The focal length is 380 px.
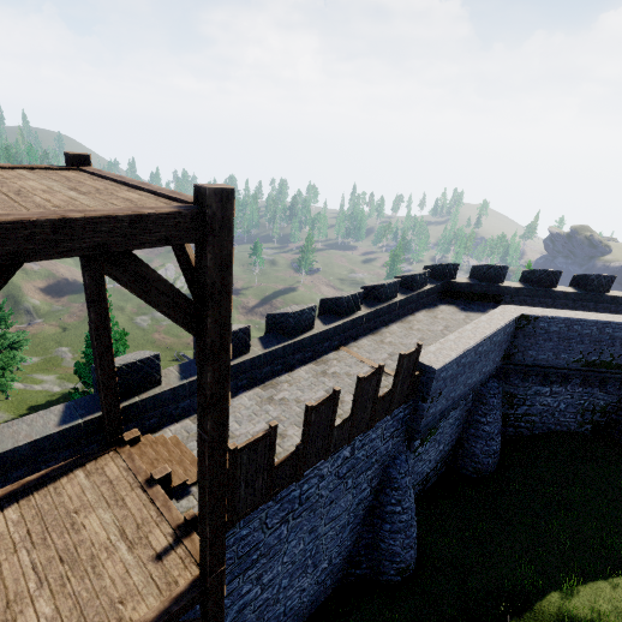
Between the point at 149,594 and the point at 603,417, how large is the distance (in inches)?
940

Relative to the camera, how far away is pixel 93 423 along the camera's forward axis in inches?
337

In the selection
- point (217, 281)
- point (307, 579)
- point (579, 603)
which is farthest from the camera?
point (579, 603)

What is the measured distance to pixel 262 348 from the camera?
1238 cm

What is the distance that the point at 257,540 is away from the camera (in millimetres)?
8948

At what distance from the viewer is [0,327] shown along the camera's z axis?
126ft

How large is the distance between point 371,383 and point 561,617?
11.3m

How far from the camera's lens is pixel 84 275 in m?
6.70

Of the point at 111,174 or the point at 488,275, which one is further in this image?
the point at 488,275

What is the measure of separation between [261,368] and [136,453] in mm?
4842

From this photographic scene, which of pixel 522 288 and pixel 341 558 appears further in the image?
pixel 522 288

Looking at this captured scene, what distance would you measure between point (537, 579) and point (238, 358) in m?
13.9

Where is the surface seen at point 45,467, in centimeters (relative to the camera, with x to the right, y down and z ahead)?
(-590, 348, 807)

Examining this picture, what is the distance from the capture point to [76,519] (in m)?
6.62

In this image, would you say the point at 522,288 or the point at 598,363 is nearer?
the point at 598,363

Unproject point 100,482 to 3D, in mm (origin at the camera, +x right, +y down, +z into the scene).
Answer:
(-4252, 3461, 7399)

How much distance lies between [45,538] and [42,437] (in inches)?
90.7

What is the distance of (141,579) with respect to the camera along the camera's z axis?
5858 millimetres

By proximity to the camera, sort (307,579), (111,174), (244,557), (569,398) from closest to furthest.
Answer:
(111,174) < (244,557) < (307,579) < (569,398)

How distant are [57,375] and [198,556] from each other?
57479 mm

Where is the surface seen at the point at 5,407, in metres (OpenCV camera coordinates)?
(-33.41, 10.62, 39.73)

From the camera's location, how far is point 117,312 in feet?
253

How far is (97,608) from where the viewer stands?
5407 mm
